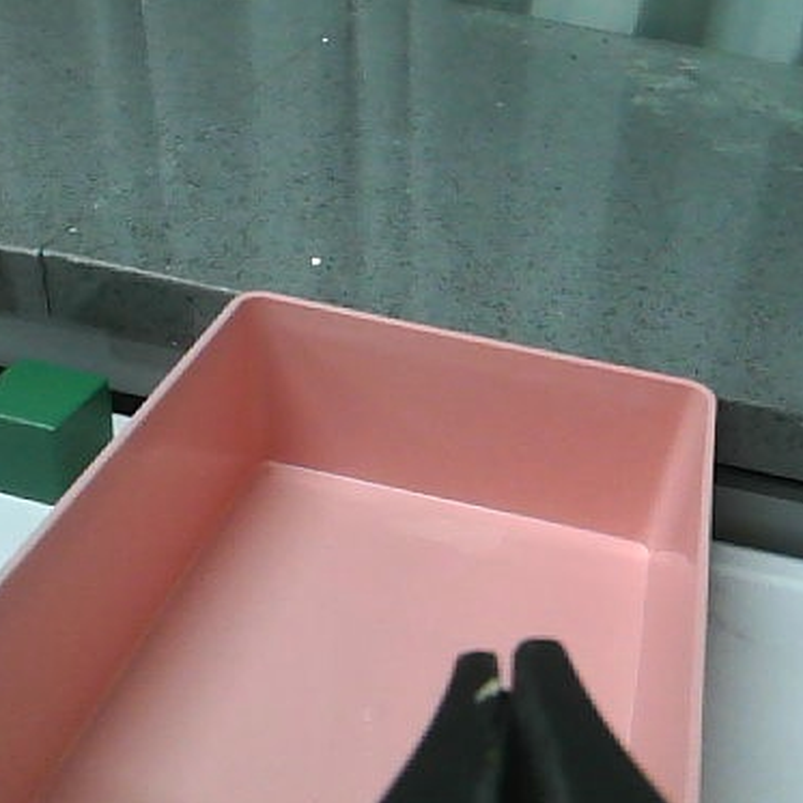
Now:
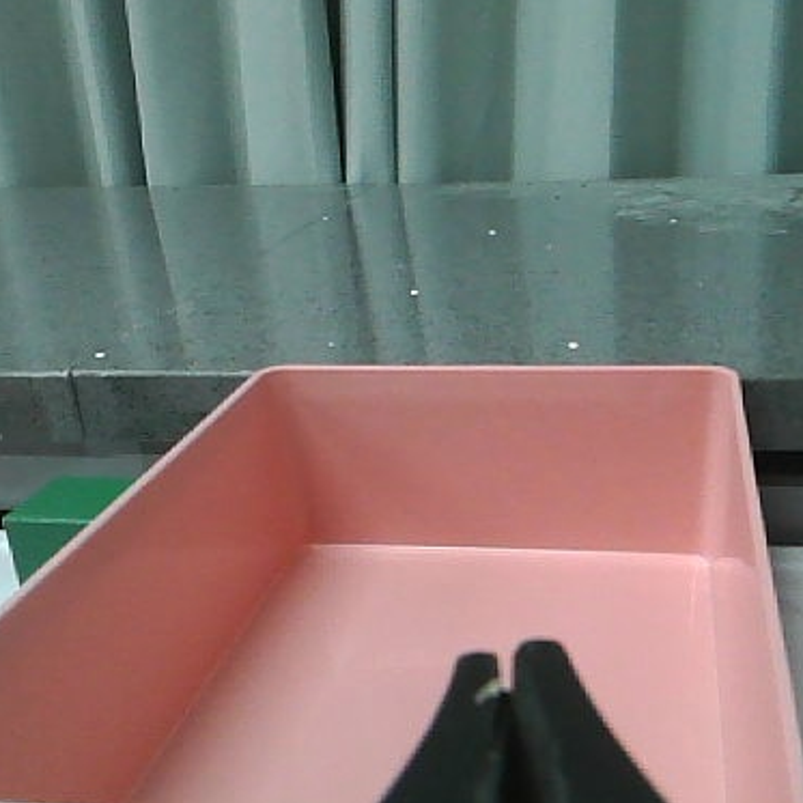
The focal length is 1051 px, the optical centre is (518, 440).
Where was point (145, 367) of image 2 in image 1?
[120, 259]
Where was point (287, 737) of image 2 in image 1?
[229, 699]
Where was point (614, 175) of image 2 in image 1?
[639, 29]
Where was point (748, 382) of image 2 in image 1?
[724, 402]
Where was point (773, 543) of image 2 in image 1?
[713, 546]
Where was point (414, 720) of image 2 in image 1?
[350, 699]
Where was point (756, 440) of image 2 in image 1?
[720, 453]
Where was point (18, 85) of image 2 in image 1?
out of view
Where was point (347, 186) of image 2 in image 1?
out of view
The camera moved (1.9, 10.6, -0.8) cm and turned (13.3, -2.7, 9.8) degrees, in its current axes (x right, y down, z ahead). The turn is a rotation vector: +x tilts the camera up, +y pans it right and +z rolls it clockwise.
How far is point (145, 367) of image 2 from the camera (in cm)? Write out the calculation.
Match in image 1: (120, 259)
Lens distortion: small
With the camera's turn undone = (120, 259) rotated by (-13.3, 2.7, -9.8) degrees = (174, 569)
Shift in y = 569 - 367 = 202 px
Pixels from centre = 569 - 440 = 129 px
Depth = (focal length × move down - pixels from centre × move ahead) / shift = (1051 × 10.6 - 129 × (-0.8)) / 202 = (11140.6 - (-103.2)) / 202 = 11243.8 / 202 = 55.7 cm
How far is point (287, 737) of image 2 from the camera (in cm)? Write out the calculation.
Match in image 1: (229, 699)
Lens distortion: small
With the camera's turn undone = (229, 699) rotated by (-13.3, 2.7, -9.8) degrees = (331, 1020)
Shift in y = 1020 - 737 = 283 px
Pixels from centre = 1020 - 440 = 580 px
Depth = (focal length × move down - pixels from centre × move ahead) / shift = (1051 × 10.6 - 580 × (-0.8)) / 283 = (11140.6 - (-464)) / 283 = 11604.6 / 283 = 41.0 cm
